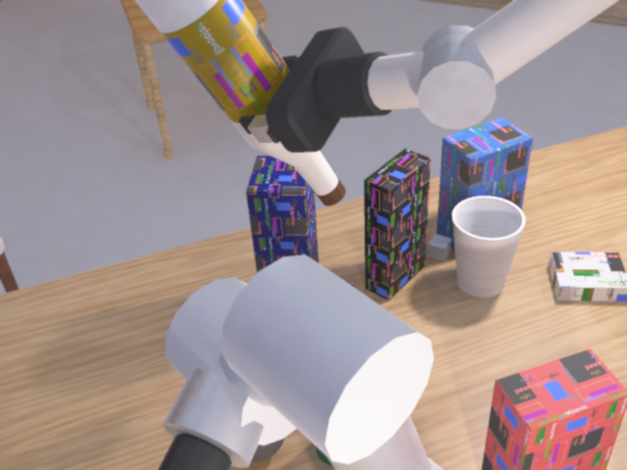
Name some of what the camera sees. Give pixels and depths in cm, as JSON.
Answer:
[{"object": "bottle", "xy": [236, 72], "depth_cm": 67.5}, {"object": "block", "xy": [439, 248], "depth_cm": 105.7}, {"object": "box", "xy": [588, 276], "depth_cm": 99.1}]

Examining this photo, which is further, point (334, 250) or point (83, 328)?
point (334, 250)

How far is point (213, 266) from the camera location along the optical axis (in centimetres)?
108.6

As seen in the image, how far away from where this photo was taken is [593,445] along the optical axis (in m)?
0.709

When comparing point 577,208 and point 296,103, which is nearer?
point 296,103

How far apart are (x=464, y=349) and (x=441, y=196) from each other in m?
0.236

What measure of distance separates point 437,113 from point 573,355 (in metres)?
0.294

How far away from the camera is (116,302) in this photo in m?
1.039

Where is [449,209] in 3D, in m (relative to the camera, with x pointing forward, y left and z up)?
(1.059, -0.191, 0.037)

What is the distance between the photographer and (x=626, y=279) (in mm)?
983

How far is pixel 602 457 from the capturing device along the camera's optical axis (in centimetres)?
73.2

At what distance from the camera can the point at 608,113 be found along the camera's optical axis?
8.965 feet

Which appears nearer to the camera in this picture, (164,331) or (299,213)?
(299,213)

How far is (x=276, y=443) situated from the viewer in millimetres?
798

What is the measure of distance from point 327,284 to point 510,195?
0.674 m

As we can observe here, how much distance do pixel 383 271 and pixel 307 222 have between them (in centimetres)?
15.3

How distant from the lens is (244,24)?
66.5 cm

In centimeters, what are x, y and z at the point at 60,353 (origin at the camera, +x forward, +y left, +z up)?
(96.8, 32.7, -15.4)
